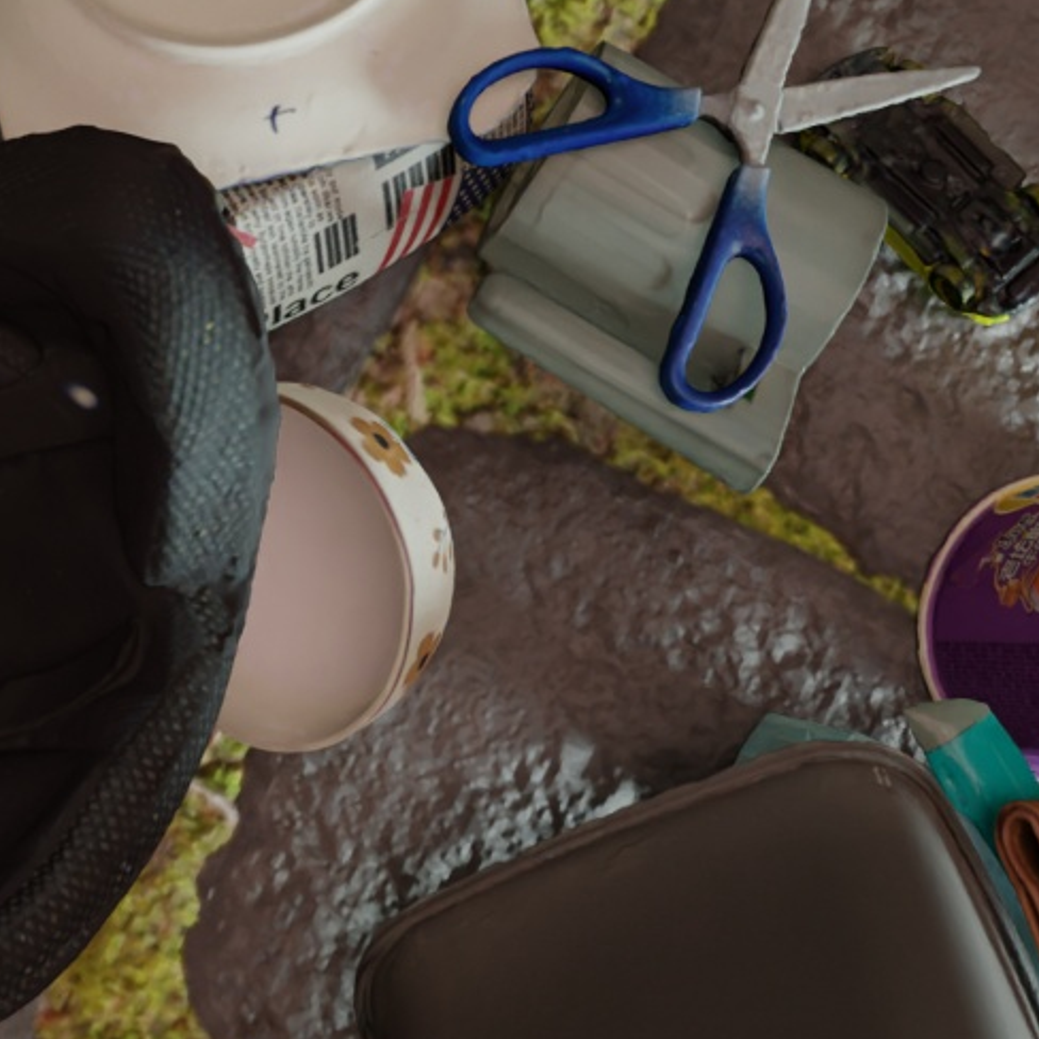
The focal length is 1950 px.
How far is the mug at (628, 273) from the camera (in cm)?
60.9
